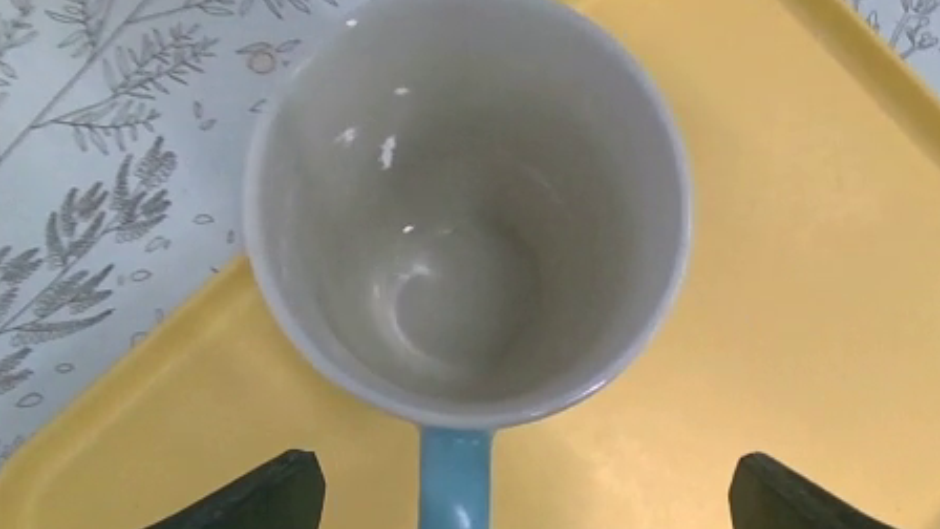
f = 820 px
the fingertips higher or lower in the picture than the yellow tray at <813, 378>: Lower.
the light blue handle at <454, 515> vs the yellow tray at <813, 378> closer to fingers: The light blue handle.
